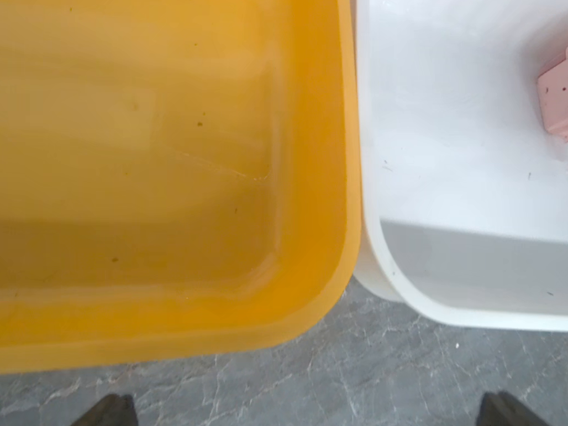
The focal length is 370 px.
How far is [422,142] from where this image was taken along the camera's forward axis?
10.90 inches

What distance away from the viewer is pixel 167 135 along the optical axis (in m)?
0.224

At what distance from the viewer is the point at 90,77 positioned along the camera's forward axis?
0.716ft

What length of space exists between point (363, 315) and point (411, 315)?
3.7cm

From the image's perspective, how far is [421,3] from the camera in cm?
28.4

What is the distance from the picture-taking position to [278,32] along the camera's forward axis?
25.6 centimetres

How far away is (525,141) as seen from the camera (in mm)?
309

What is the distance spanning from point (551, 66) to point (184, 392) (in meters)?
0.377

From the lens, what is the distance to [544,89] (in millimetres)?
317

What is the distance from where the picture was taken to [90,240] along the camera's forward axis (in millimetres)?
202

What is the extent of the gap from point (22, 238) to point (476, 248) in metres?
0.287

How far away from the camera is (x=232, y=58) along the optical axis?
9.67 inches

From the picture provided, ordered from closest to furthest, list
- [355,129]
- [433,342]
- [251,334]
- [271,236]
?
[251,334], [355,129], [271,236], [433,342]

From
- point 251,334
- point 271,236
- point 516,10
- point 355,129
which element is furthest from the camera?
point 516,10

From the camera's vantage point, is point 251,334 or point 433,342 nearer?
point 251,334

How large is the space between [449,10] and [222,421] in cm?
32.2

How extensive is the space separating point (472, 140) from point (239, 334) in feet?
0.807

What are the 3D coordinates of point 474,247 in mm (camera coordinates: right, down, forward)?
(144, 24, 272)

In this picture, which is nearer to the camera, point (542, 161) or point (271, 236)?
point (271, 236)

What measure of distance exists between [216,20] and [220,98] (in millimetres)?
53

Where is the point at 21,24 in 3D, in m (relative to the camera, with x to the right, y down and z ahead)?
(-0.147, -0.100, 0.213)

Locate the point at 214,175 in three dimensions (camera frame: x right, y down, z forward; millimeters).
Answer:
(-42, -21, 227)

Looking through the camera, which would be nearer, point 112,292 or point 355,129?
point 355,129
